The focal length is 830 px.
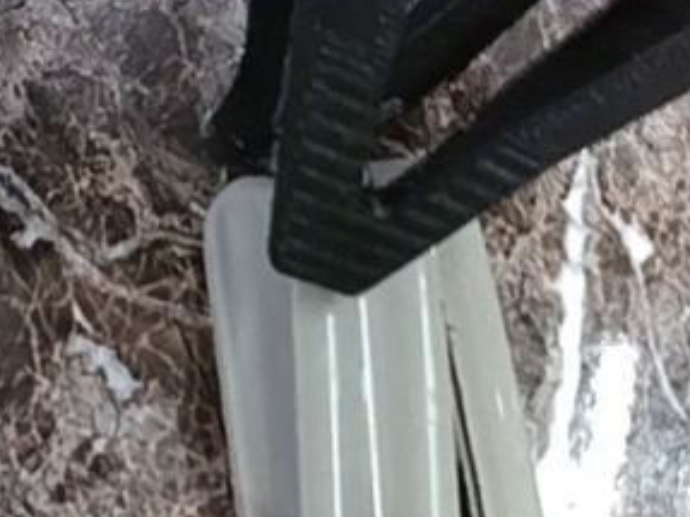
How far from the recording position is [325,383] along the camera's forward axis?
122 millimetres

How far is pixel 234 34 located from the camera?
175 millimetres

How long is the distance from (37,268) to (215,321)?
38 millimetres

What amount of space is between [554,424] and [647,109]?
0.072 meters

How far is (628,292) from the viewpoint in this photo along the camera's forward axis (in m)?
0.162

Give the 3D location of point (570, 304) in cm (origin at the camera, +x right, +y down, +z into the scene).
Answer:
(4.5, 0.9, 16.0)

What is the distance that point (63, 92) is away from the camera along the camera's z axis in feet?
0.544

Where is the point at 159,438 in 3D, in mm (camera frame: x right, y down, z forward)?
(-33, 32, 143)

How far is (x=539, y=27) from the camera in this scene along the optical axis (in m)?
0.184

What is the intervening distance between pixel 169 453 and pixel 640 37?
0.337 ft

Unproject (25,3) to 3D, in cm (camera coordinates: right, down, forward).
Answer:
(-7.3, -5.8, 17.3)

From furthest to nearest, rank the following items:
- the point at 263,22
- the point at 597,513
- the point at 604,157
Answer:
the point at 604,157, the point at 597,513, the point at 263,22

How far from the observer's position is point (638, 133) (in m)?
0.176

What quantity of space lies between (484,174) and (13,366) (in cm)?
9.3

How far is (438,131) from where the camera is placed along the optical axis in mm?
171

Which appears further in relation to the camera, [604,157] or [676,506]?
[604,157]

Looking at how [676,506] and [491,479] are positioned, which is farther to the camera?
[676,506]

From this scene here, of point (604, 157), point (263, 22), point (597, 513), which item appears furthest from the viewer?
point (604, 157)

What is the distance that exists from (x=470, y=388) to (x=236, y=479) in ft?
0.135

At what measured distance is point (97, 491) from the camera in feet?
0.452

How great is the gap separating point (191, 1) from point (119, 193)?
5.0cm

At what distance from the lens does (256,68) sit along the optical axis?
0.126m
